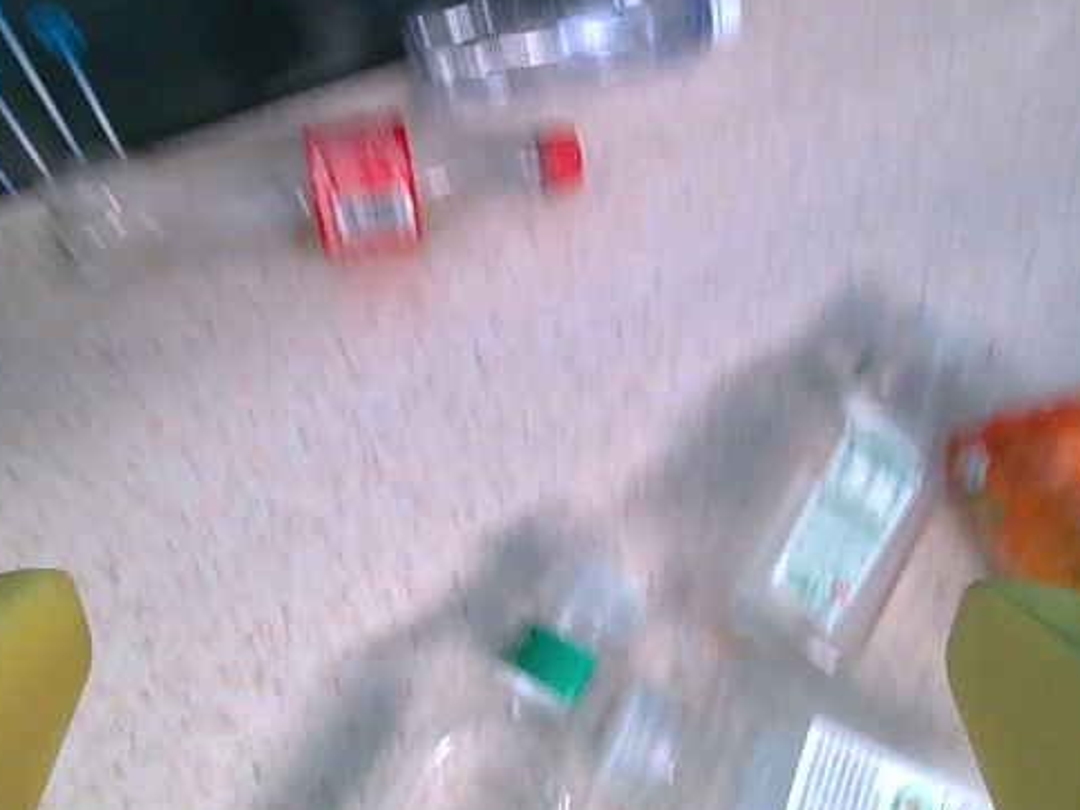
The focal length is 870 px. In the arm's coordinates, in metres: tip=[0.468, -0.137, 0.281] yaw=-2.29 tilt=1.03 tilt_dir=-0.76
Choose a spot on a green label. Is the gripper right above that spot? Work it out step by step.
Green label: at (868, 491)
Going straight down, the gripper lands at: (478, 775)
Offset right in the picture ≈ 0.139 m
Offset up in the picture ≈ 0.090 m
Picture right, in the arm's axes = (cos(yaw), sin(yaw)) = (cos(-2.29), sin(-2.29)) = (-0.659, -0.752)
Picture up, in the arm's axes = (-sin(yaw), cos(yaw)) = (0.752, -0.659)
Move = offset right * picture right + offset up * picture up = 0.139 * (-0.659, -0.752) + 0.090 * (0.752, -0.659) = (-0.024, -0.164) m
Target = tip + move = (0.468, -0.137) + (-0.024, -0.164) = (0.444, -0.301) m
Length of the move = sqrt((-0.024)^2 + (-0.164)^2) = 0.166 m
Lined up (within 0.02 m)? 0.166 >= 0.02, so no
